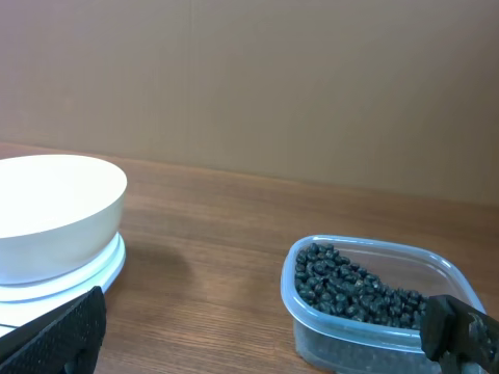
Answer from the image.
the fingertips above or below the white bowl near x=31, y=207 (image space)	below
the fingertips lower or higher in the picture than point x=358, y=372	higher
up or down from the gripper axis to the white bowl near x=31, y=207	down
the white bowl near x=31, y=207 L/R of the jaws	left
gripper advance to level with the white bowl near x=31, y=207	25.1 cm
